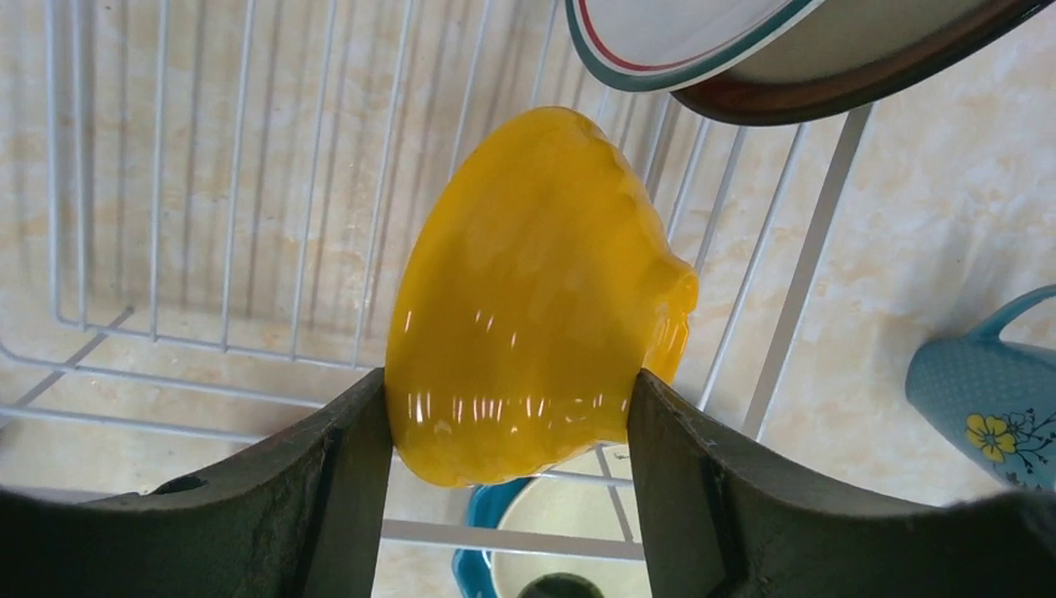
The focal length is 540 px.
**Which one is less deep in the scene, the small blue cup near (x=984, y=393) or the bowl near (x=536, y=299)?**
The bowl

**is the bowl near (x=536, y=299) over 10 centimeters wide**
No

